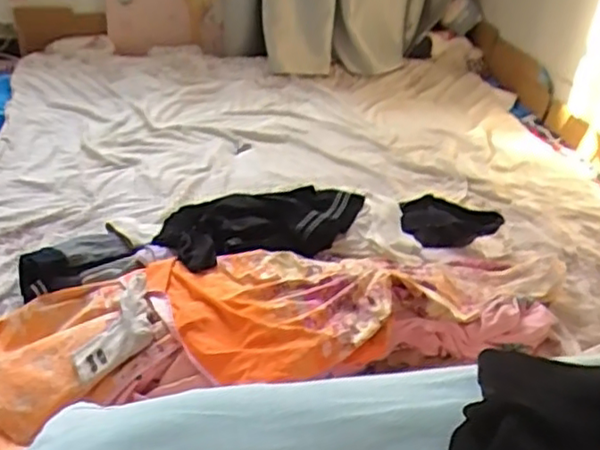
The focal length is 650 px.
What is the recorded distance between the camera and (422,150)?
6.059 ft

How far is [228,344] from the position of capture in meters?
0.948

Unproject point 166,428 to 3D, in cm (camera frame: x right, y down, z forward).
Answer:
(-9.6, 14.5, 46.0)

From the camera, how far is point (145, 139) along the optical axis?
181.1 cm

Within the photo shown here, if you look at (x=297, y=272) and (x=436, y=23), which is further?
(x=436, y=23)

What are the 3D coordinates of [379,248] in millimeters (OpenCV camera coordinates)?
(156, 46, 1286)

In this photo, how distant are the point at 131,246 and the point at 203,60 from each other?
3.793ft

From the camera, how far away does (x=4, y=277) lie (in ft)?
4.159

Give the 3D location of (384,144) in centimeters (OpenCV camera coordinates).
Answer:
(23.7, -22.8, 185.4)

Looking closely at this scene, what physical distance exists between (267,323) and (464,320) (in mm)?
354

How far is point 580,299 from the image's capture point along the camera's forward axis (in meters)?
1.339

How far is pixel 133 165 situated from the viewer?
5.603ft

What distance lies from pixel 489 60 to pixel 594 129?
1.375 ft

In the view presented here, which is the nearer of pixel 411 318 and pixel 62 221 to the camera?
pixel 411 318

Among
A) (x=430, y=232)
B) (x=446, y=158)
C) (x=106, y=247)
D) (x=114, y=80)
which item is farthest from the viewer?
(x=114, y=80)

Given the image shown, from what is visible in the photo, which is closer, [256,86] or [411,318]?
[411,318]

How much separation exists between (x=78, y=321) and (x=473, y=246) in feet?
2.752

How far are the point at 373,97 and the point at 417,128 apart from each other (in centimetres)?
37.3

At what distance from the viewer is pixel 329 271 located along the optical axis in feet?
3.707

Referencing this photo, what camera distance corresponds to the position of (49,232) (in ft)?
4.760

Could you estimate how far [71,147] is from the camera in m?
1.765

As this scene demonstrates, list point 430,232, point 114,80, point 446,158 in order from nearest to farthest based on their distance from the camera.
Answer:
point 430,232 < point 446,158 < point 114,80

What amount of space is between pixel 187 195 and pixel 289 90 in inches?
25.26
